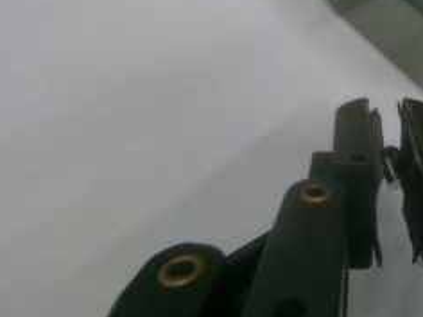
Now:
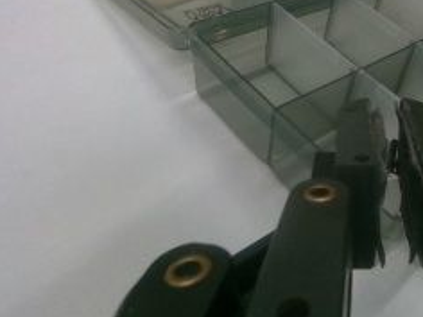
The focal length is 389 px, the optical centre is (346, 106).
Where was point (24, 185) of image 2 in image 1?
out of view
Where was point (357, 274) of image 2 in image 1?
[418, 97]
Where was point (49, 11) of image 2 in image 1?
out of view
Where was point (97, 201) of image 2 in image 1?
[157, 17]
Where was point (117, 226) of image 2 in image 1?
[178, 38]
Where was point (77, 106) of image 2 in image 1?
out of view
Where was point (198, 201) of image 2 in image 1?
[255, 24]
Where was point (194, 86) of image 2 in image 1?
out of view
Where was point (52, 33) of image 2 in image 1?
out of view
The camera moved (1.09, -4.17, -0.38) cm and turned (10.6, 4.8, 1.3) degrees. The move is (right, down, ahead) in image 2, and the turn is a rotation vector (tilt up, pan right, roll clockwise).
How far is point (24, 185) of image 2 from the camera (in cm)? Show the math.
Match in image 1: out of view, so can't triangulate
Depth ≈ 14.6 cm
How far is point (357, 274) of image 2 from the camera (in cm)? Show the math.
Match in image 1: (418, 97)
Lens distortion: small
Corrected for the turn = (418, 97) rotated by (-10.6, -4.8, -1.3) degrees = (386, 168)
Disparity in y = 168 - 274 = -106 px
Pixels from centre = 168 - 106 = 62 px
Depth = (focal length · move down - pixels from centre · move ahead) / disparity = (389 · (-4.17) - 62 · (-0.38)) / (-106) = (-1622.13 - (-23.56)) / (-106) = -1598.57 / (-106) = 15.1 cm
